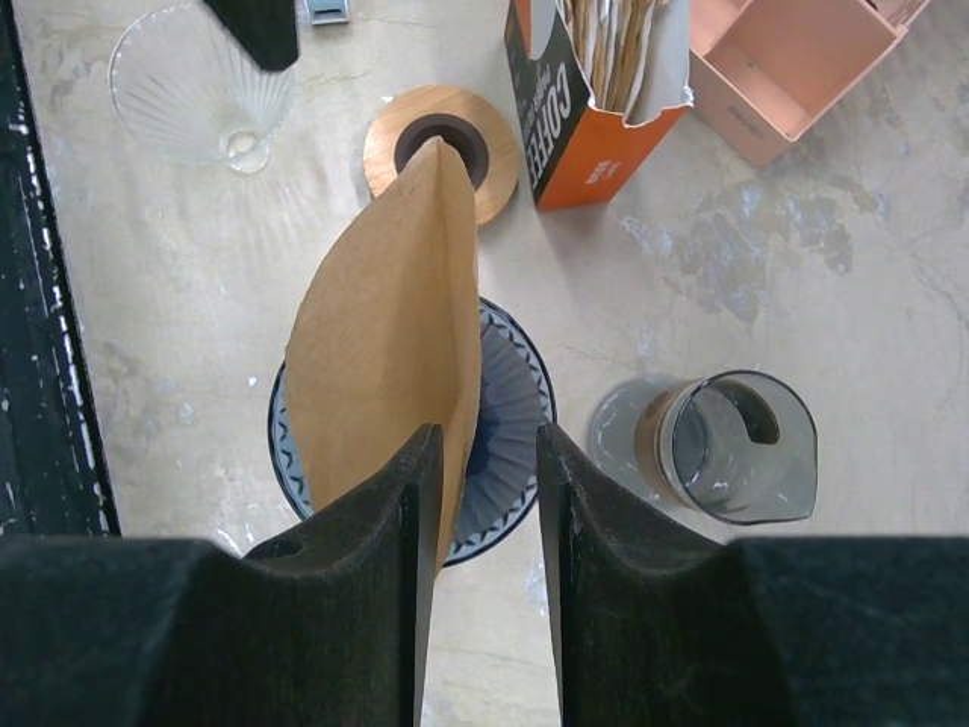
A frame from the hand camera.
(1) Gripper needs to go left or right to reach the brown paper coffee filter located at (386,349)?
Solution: left
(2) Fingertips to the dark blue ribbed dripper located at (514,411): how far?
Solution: 53 mm
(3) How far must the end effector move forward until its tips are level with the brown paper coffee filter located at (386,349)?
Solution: 13 mm
